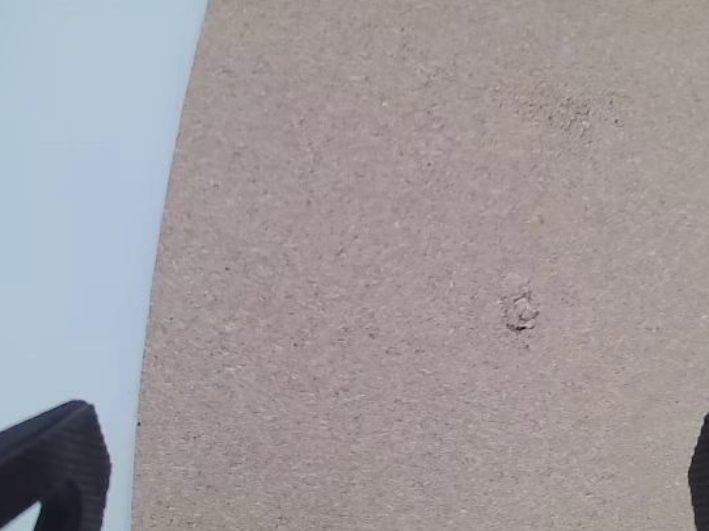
Q1. Could you estimate how far the small dark pit @ (519, 311) is from the camera?
A1. 0.237m

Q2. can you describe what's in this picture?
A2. a flat, brownish surface with fine specks fills most of the view, with a couple of rough, damaged-looking spots on it. a smooth pale blue area runs down the left side. dark gripper parts poke in at the lower left and right edges.

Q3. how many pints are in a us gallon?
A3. there are 8 pints in a us gallon.

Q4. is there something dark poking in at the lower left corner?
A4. yes, a dark gripper part

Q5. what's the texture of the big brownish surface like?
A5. finely speckled and grainy

